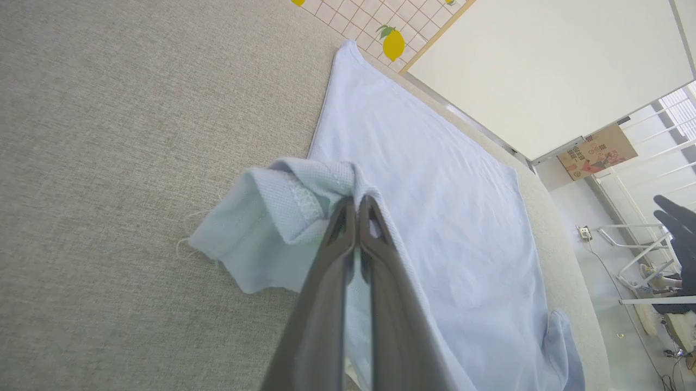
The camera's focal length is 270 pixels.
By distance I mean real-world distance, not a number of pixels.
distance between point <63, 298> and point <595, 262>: 260.2 centimetres.
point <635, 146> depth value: 254.9 centimetres.
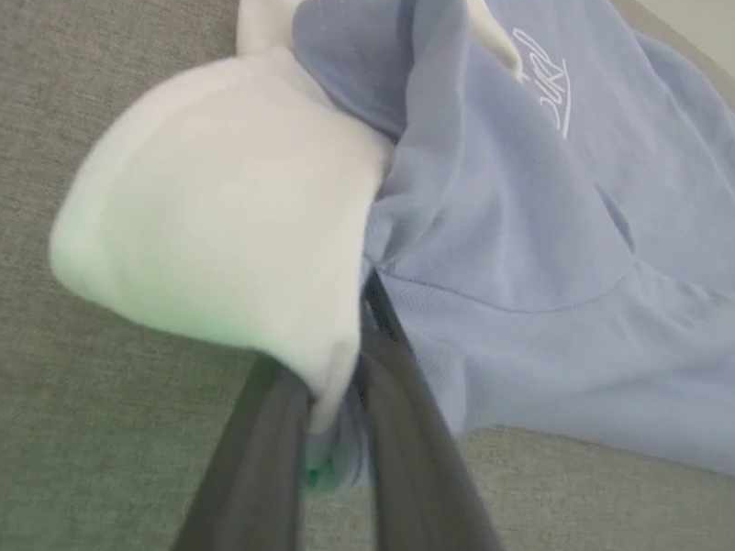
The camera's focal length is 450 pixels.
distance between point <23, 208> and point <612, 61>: 30.3 centimetres.
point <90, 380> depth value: 10.6 centimetres.
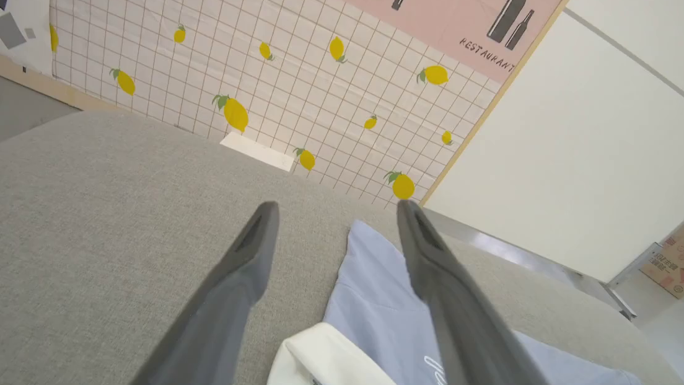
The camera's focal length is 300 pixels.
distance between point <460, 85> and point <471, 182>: 48.2 centimetres.
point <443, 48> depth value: 81.8 centimetres.
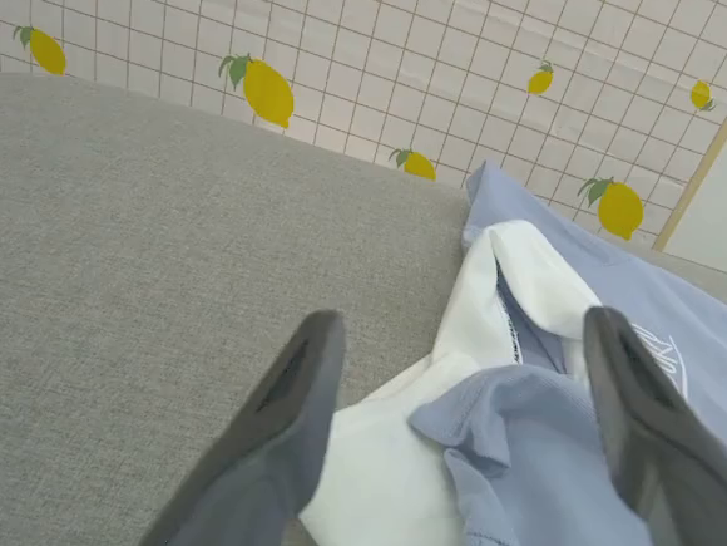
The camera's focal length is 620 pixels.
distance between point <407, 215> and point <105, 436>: 23.9 centimetres.
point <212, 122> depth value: 47.8 centimetres.
